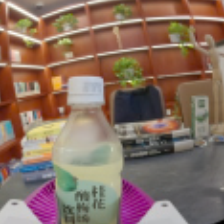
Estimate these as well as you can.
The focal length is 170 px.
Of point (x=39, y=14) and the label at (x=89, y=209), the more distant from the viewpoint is point (x=39, y=14).
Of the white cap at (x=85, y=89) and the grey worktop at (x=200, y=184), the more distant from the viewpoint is the grey worktop.
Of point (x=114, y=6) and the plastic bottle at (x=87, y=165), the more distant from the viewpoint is point (x=114, y=6).
